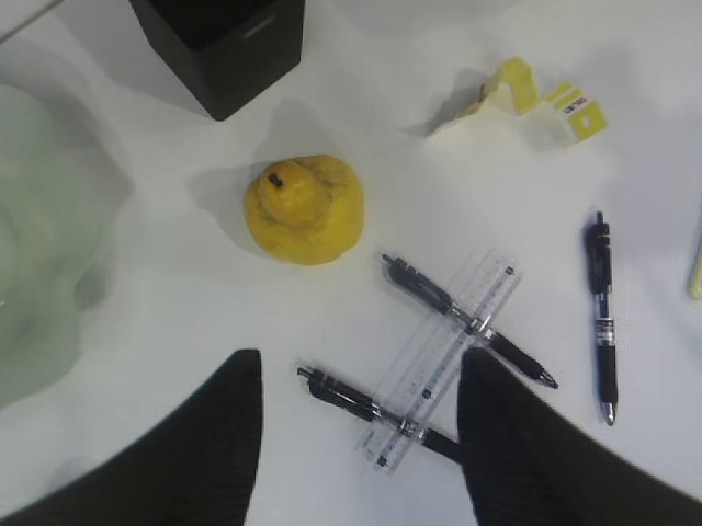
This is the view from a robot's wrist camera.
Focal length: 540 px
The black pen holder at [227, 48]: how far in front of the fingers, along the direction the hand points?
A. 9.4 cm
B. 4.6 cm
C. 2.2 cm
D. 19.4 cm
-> D
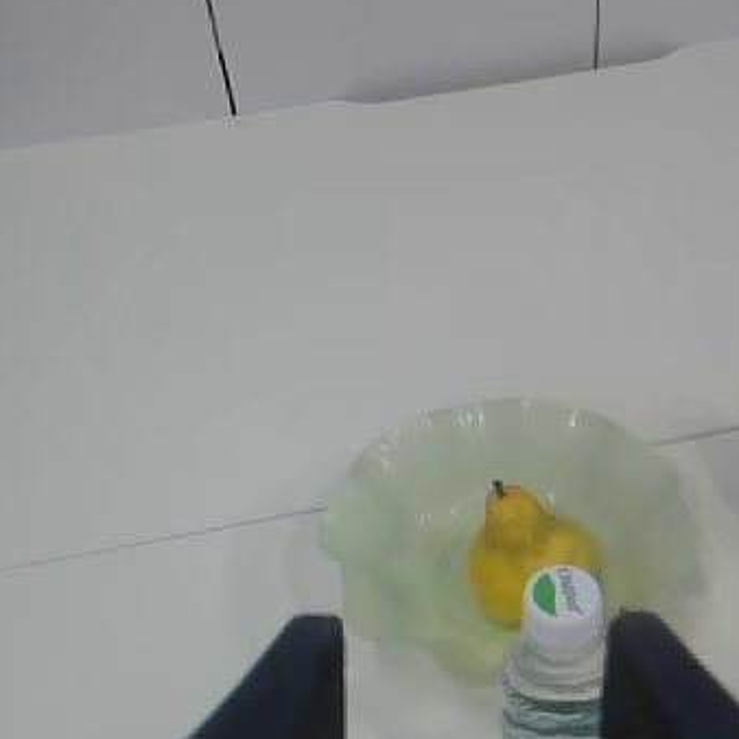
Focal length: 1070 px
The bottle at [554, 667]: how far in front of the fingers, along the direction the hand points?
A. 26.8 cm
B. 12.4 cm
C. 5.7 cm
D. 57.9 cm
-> A
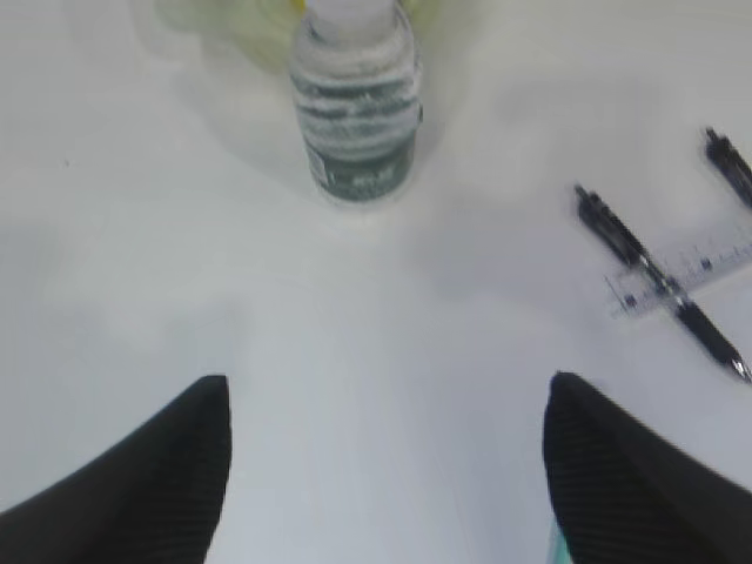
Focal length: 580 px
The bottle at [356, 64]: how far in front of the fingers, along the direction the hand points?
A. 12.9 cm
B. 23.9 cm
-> A
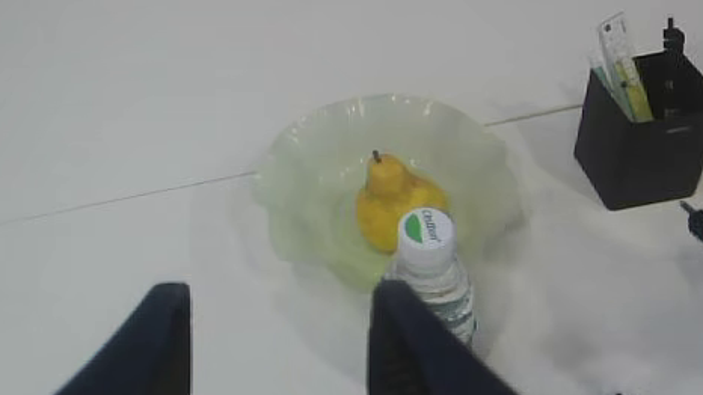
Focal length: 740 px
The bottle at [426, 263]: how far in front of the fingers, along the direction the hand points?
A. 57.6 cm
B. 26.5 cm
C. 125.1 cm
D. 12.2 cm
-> B
